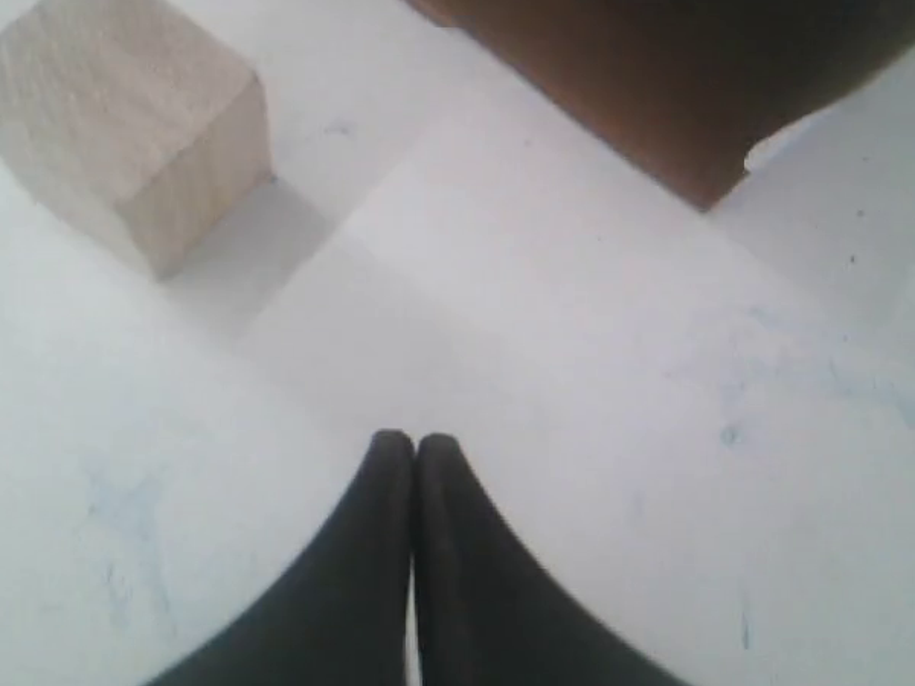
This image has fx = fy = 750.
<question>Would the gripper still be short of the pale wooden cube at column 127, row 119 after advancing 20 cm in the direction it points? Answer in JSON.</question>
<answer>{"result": false}</answer>
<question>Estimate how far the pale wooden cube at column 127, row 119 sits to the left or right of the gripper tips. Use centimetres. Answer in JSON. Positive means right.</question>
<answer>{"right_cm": -8.5}</answer>
